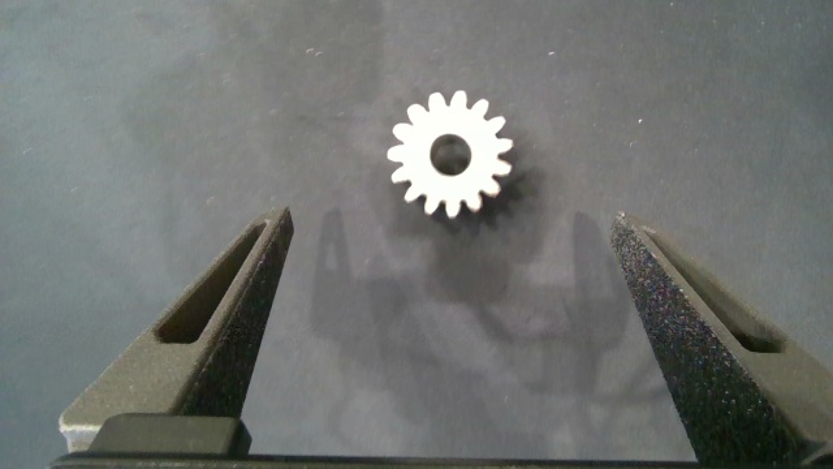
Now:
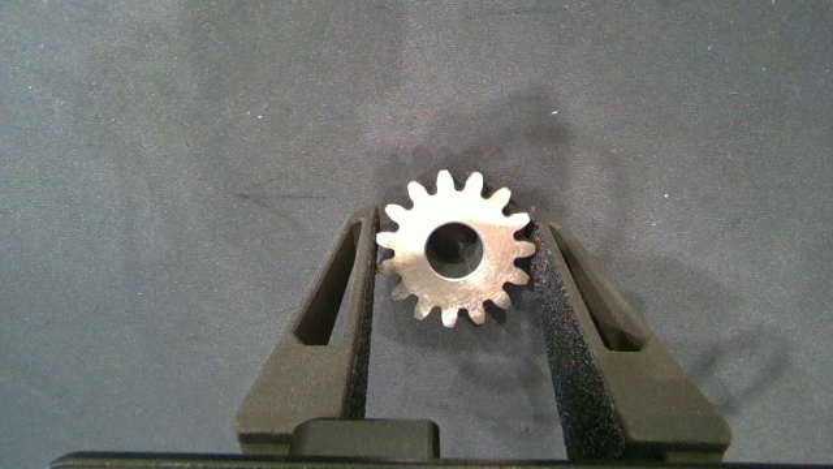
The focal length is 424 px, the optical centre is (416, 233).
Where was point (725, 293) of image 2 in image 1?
[690, 204]
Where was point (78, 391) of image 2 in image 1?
[151, 287]
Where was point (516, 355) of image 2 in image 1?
[520, 255]
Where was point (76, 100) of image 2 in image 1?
[170, 39]
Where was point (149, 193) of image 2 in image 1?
[223, 115]
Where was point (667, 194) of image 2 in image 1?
[640, 120]
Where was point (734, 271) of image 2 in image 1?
[697, 185]
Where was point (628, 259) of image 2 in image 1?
[611, 174]
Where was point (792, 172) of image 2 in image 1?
[738, 103]
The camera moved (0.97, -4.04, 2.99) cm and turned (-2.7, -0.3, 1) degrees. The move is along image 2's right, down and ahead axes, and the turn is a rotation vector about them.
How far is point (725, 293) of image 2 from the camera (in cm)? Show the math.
Same point in image 1: (690, 204)
Lens distortion: small
Corrected for the turn = (690, 204) rotated by (2.7, 0.3, -1) degrees = (694, 179)
Shift in y = 179 - 293 = -114 px
Pixels from centre = 179 - 233 = -54 px
Depth = (focal length · move down - pixels from centre · move ahead) / shift = (424 · (-4.04) - (-54) · 2.99) / (-114) = (-1712.96 - (-161.46)) / (-114) = -1551.5 / (-114) = 13.6 cm
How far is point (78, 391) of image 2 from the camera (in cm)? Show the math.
Same point in image 1: (151, 287)
Lens distortion: small
Corrected for the turn = (151, 287) rotated by (2.7, 0.3, -1) degrees = (156, 271)
Shift in y = 271 - 391 = -120 px
Pixels from centre = 271 - 233 = 38 px
Depth = (focal length · move down - pixels from centre · move ahead) / shift = (424 · (-4.04) - 38 · 2.99) / (-120) = (-1712.96 - 113.62) / (-120) = -1826.58 / (-120) = 15.2 cm
